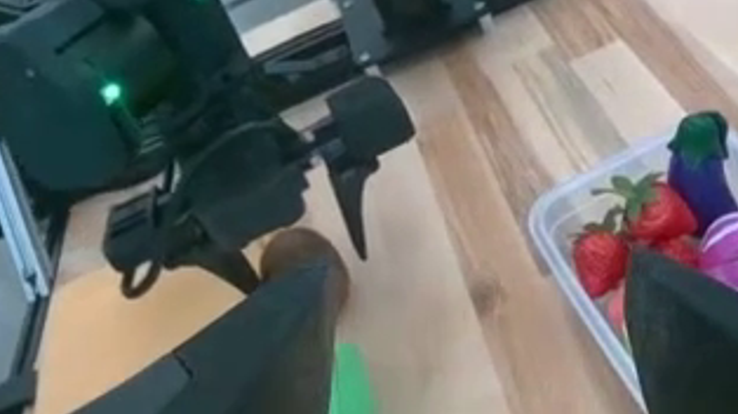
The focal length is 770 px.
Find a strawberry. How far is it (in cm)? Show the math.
Location: (602, 252)
Edge pixels: (591, 224), (610, 287)
Span in the image = √((610 - 591)² + (287 - 224)²) = 66 px
Real span ≈ 3.4 cm
Distance from the camera = focal length × real span / span in the image = 770 × 3.4 / 66 = 39.7 cm
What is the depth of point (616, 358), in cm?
33.9
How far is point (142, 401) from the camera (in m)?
0.07
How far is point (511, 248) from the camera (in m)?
0.47
